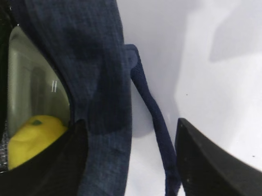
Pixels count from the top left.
Query: Tell me the distance from the viewpoint to the loose loop handle @ (157, 114).
Result: 21.9 centimetres.
Query: Are the camera and the point at (188, 59) more than 40 centimetres apart? Write 1 for yes and 0 for no.
Result: 0
Query: Give me the range from the camera to the point at (174, 14).
Result: 20.2 centimetres.
Query: I'd like the distance from the camera to the point at (224, 65).
Result: 18.4 centimetres.
Query: Of the two, the point at (156, 105) and the point at (242, 179), which one is farther back?
Result: The point at (156, 105).
